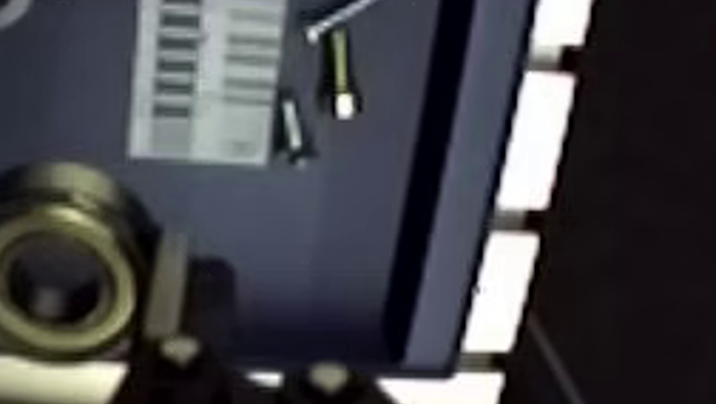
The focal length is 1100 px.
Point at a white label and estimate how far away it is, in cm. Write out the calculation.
Pixel: (211, 21)
Edges: (134, 63), (275, 74)
Apparent size = √((275 − 134)² + (74 − 63)²) = 141 px
Real size ≈ 3.6 cm
Distance from the camera = focal length × real size / apparent size = 1100 × 3.6 / 141 = 28.1 cm
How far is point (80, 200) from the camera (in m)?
0.173
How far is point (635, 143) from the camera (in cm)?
135.6
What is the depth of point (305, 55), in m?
0.274
